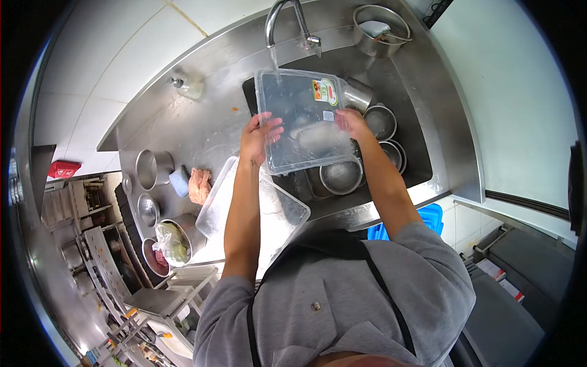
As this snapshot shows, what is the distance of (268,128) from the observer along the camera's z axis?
453 mm

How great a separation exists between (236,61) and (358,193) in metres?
0.698

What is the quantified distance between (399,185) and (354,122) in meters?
0.233

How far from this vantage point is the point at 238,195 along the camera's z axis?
1.320ft

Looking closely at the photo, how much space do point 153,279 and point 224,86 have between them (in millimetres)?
2565

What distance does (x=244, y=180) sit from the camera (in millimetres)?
405

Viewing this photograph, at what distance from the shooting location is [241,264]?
0.350 metres

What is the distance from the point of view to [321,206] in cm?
76.6

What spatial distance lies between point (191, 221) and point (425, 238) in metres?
0.710

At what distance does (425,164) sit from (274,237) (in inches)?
26.16

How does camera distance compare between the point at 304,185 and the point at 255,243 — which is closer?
the point at 255,243

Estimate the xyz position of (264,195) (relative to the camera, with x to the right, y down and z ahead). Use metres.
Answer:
(-0.103, 0.022, 0.584)

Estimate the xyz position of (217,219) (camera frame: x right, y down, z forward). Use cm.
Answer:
(-28.6, 11.1, 62.7)

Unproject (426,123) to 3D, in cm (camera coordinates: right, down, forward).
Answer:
(42.3, -21.3, 47.8)

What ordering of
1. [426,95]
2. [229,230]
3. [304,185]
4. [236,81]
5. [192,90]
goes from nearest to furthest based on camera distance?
[229,230], [426,95], [192,90], [236,81], [304,185]

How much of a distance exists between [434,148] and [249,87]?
0.646 meters

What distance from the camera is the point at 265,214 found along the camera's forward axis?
58.7cm

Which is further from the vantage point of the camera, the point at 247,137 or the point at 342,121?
the point at 342,121

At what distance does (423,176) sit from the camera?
673mm

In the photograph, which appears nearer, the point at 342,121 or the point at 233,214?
the point at 233,214

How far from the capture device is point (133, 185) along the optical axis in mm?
680

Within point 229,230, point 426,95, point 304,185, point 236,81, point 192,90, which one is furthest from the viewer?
point 304,185

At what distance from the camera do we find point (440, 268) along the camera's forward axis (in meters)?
0.170
